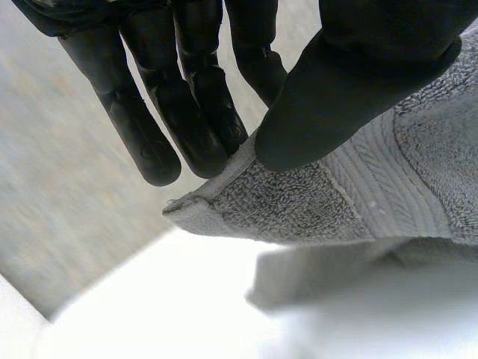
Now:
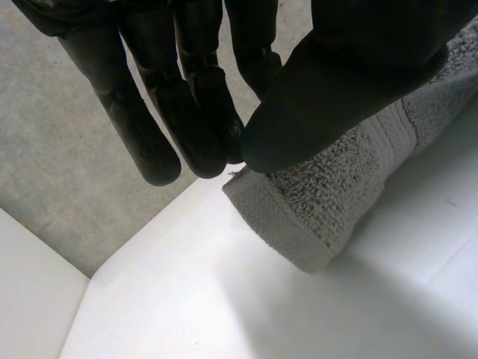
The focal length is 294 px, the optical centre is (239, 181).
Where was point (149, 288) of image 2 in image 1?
[112, 345]
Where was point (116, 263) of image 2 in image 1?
[79, 310]
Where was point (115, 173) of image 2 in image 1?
[91, 224]
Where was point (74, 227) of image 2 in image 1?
[42, 270]
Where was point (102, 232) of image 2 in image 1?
[69, 277]
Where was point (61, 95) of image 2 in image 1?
[54, 151]
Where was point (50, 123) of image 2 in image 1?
[38, 173]
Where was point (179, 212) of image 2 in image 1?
[146, 269]
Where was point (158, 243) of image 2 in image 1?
[124, 298]
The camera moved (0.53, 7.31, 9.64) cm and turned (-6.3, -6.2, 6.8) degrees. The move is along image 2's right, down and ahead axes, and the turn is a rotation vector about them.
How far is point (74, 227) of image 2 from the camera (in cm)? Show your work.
Same point in image 1: (42, 270)
Lens distortion: small
Corrected for the turn = (42, 270) rotated by (6.3, 6.2, -6.8) degrees = (99, 250)
Parallax in x = 99 - 74 = 25 px
Pixels from centre = 99 - 239 = -140 px
Depth = (focal length · move right - pixels from centre · move ahead) / parallax = (294 · 0.53 - (-140) · 9.64) / 25 = (155.82 - (-1349.6)) / 25 = 1505.42 / 25 = 60.2 cm
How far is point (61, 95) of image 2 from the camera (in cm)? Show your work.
Same point in image 1: (54, 151)
Lens distortion: small
Corrected for the turn = (54, 151) rotated by (6.3, 6.2, -6.8) degrees = (90, 140)
Parallax in y = 140 - 95 = 45 px
Pixels from centre = 140 - 181 = -41 px
Depth = (focal length · move down - pixels from centre · move ahead) / parallax = (294 · 7.31 - (-41) · 9.64) / 45 = (2149.14 - (-395.24)) / 45 = 2544.38 / 45 = 56.5 cm
